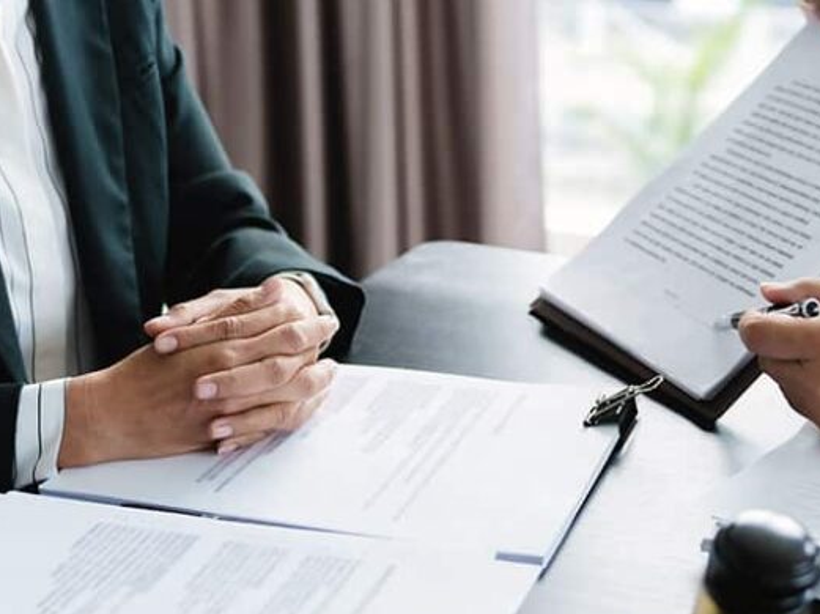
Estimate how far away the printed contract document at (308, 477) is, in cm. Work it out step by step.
Endpoints: (47, 481), (558, 550)
Physical span ≈ 34.2 cm
Span in pixels = √((558 − 47)² + (550 − 481)²) = 516 px
Focal length ≈ 1430 px
Depth = focal length × physical span / span in pixels = 1430 × 34.2 / 516 = 94.8 cm
